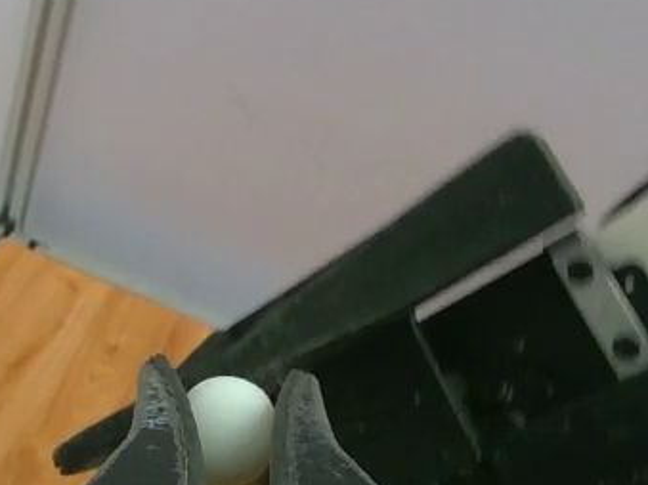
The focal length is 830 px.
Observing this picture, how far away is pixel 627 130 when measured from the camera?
0.744m

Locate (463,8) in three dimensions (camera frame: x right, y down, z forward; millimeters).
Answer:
(114, -194, 710)

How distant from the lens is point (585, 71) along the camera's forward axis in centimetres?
72.4

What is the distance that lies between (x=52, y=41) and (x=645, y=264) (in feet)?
2.210

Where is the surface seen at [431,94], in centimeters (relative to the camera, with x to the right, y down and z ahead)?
(9.2, -13.0, 75.0)

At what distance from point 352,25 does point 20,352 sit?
0.403 meters

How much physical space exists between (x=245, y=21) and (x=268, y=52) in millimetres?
34

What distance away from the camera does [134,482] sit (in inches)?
3.47

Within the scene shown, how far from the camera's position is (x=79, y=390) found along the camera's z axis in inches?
27.01

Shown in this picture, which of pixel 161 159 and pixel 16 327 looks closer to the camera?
pixel 16 327

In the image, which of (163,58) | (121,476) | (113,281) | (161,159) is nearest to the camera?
(121,476)

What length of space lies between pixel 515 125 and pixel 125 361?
0.408 m

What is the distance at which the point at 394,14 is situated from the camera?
28.38 inches

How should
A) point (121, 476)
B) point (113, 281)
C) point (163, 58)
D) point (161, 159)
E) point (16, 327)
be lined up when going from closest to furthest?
point (121, 476) → point (16, 327) → point (163, 58) → point (161, 159) → point (113, 281)

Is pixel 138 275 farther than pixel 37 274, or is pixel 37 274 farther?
pixel 138 275

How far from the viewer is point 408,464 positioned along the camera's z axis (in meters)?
0.196

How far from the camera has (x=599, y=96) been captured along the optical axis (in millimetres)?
732

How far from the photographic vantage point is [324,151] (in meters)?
0.789

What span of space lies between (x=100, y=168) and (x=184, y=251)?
12.1 cm

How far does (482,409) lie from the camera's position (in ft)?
0.656

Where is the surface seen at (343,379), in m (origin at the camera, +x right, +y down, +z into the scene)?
(0.004, 0.034, 0.204)

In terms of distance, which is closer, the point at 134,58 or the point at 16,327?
the point at 16,327

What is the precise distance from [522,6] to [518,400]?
1.868 ft
